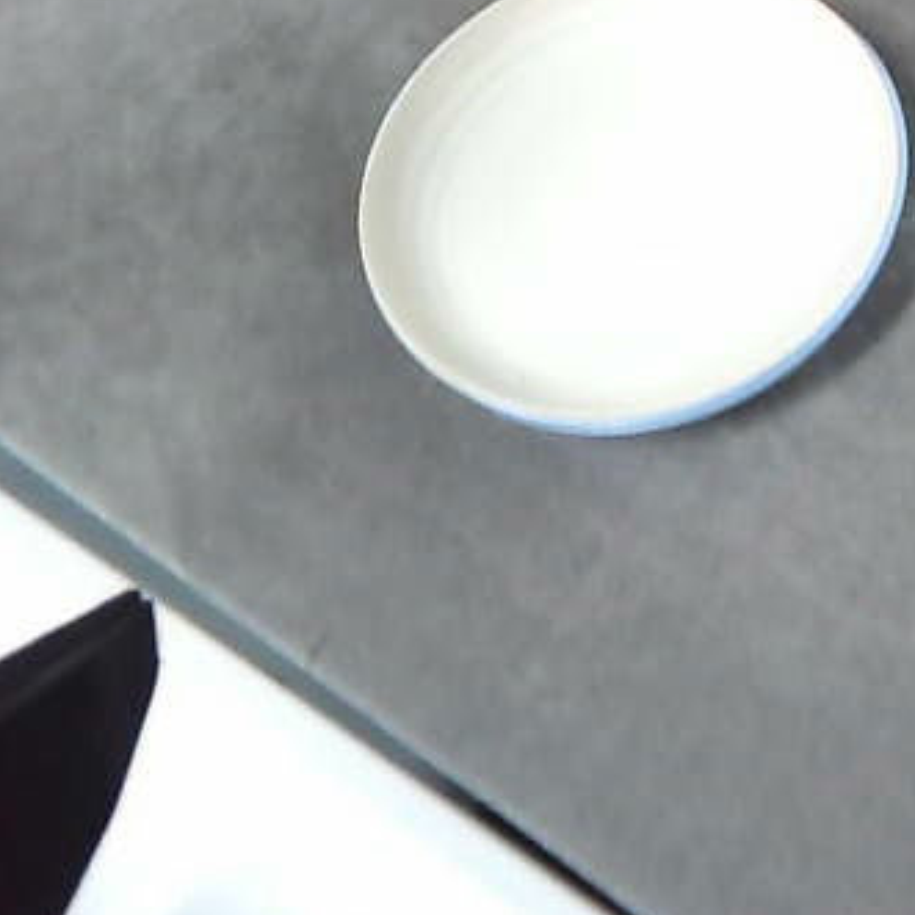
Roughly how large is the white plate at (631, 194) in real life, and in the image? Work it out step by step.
True span ~ 19.7 cm
Opposite edges: (445, 379), (820, 4)
Apparent span = sqrt((820 - 445)**2 + (379 - 4)**2) = 530 px
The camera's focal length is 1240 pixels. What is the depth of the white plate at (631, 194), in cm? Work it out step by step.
Depth = focal length * true span / apparent span = 1240 * 19.7 / 530 = 46.1 cm
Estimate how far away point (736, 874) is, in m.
0.370
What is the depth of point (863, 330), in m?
0.435
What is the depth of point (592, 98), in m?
0.505
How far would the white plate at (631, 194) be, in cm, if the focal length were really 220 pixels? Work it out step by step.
Depth = focal length * true span / apparent span = 220 * 19.7 / 530 = 8.2 cm
